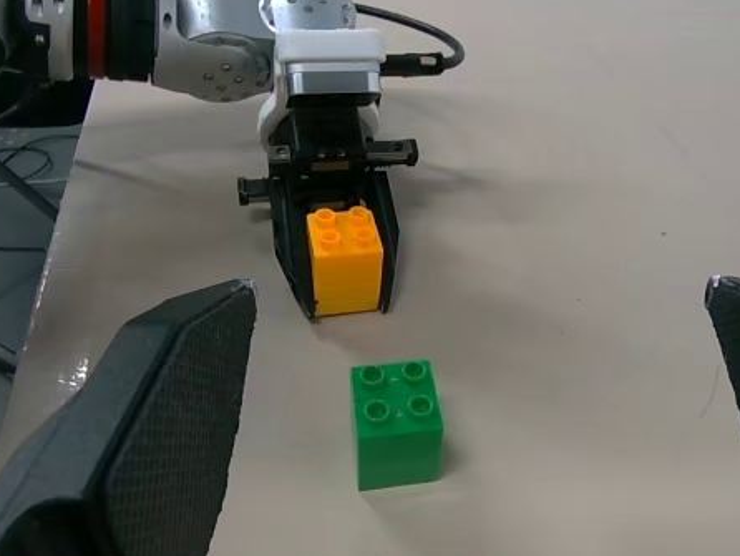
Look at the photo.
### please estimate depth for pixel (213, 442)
8.4 centimeters

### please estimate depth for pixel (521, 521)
24.3 centimeters

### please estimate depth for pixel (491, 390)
28.4 centimeters

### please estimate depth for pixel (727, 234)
36.2 centimeters

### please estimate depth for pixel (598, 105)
46.5 centimeters

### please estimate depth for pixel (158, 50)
33.2 centimeters

